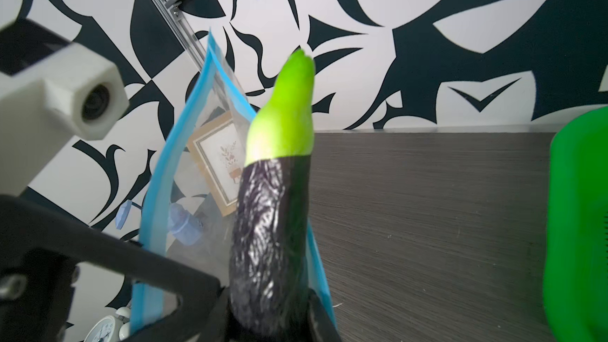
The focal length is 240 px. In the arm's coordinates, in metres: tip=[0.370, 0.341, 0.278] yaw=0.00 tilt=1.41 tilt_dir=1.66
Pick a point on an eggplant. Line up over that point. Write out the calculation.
Eggplant: pixel (268, 269)
Where the gripper would land: (272, 300)
Error right in the picture ~ 0.016 m
Error up in the picture ~ -0.008 m (measured in the arm's xy plane; from this camera angle, the point appears above the landing spot)
Picture right, in the arm's axes = (cos(yaw), sin(yaw)) = (cos(0.00), sin(0.00)) = (1.000, 0.000)
Picture up, in the arm's axes = (-sin(yaw), cos(yaw)) = (0.000, 1.000)
Move = error right * picture right + error up * picture up = 0.016 * (1.000, 0.000) + (-0.008) * (0.000, 1.000) = (0.016, -0.008) m
Goal = tip + move = (0.370, 0.341) + (0.016, -0.008) = (0.386, 0.333) m
Length of the move = sqrt(0.016**2 + (-0.008)**2) = 0.018 m
Lined up to begin with (within 0.02 m)? 0.018 < 0.02, so yes
